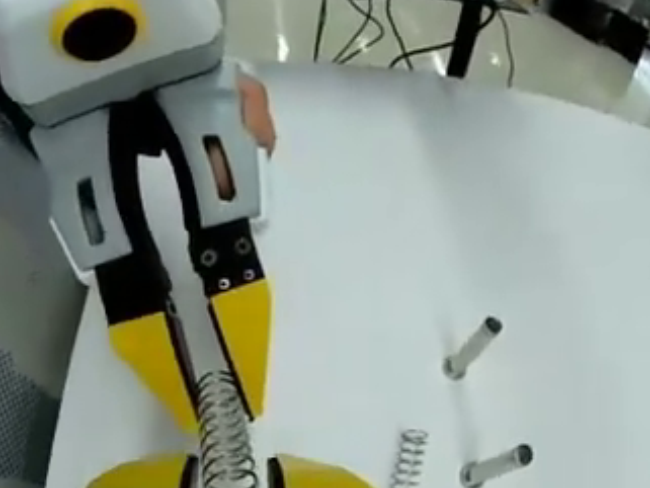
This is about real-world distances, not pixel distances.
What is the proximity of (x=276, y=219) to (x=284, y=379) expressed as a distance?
0.129 meters

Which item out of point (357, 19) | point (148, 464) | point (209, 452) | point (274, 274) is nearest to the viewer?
point (148, 464)

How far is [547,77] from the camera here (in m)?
2.556

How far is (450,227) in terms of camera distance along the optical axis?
0.348 m

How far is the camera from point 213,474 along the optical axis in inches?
4.38

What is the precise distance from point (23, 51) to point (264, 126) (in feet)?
0.315

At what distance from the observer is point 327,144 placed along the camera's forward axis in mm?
398

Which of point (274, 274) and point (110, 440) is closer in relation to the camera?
point (110, 440)

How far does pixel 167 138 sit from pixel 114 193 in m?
0.033

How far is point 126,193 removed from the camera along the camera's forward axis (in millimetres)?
146

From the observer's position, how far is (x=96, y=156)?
0.137 meters

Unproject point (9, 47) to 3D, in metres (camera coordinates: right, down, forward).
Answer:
(-0.085, -0.059, 0.088)

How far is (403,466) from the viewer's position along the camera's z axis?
221mm

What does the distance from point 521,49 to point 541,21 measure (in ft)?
4.331

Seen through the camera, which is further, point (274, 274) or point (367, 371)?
point (274, 274)

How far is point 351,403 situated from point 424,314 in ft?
0.277

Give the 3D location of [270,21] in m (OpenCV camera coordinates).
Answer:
(-0.275, -1.410, 2.448)

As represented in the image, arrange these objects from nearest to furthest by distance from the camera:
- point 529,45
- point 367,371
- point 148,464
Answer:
point 148,464, point 367,371, point 529,45

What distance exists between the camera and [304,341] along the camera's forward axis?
0.871 ft

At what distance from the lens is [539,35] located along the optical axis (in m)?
3.199

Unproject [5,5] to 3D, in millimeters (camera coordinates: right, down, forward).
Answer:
(-80, -68, 79)

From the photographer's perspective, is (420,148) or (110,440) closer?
(110,440)

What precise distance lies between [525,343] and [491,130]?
269mm
